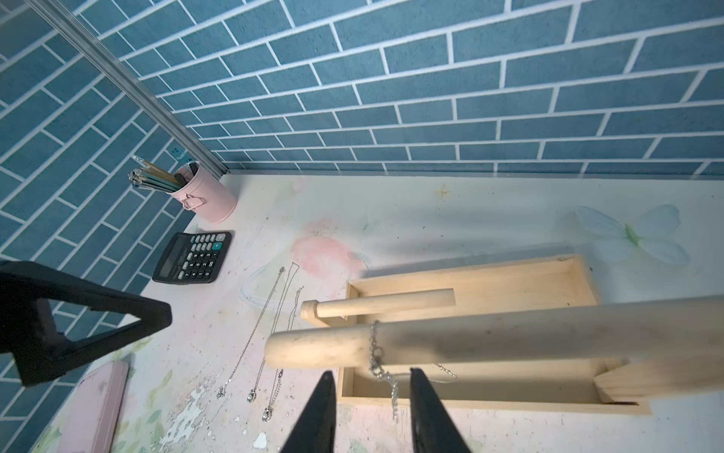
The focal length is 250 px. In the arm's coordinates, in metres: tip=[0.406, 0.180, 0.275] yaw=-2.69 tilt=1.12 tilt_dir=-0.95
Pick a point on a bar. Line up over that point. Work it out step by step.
Bar: at (489, 341)
Going straight down, the gripper lands at: (441, 416)
Error right in the image ~ 0.047 m
Error up in the image ~ 0.015 m
Image right, in the arm's axes = (cos(yaw), sin(yaw)) = (cos(-2.69), sin(-2.69)) = (-0.900, -0.436)
Image up, in the arm's axes = (-sin(yaw), cos(yaw)) = (0.436, -0.900)
Move = error right * image right + error up * image up = 0.047 * (-0.900, -0.436) + 0.015 * (0.436, -0.900) = (-0.036, -0.034) m
Goal = tip + move = (0.406, 0.180) + (-0.036, -0.034) = (0.370, 0.146) m
Distance to move = sqrt((-0.036)**2 + (-0.034)**2) = 0.050 m
Already lined up (within 0.02 m)? 0.050 >= 0.02, so no
